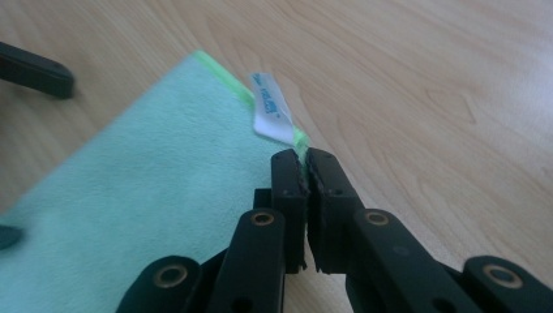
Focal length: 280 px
Measured from the camera, what are the coordinates of the white care label along x right, y down, z forward? Please use inches. [-0.1, -0.7, 6.2]
